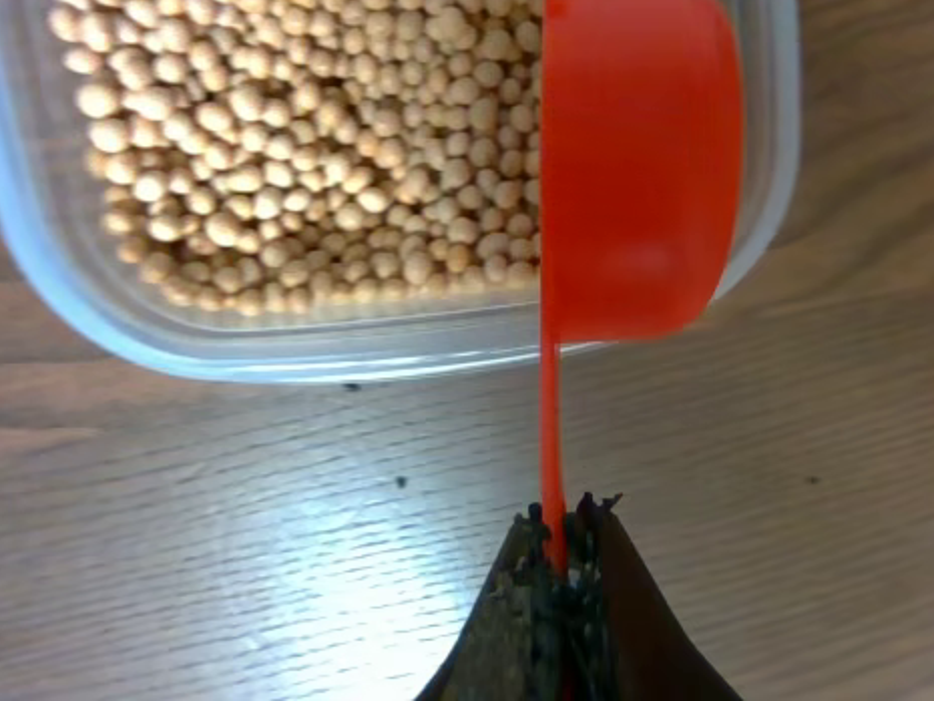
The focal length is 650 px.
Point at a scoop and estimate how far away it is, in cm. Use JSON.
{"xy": [641, 77], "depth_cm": 9.0}
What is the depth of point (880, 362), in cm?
23.7
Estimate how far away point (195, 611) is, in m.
0.215
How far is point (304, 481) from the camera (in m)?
0.213
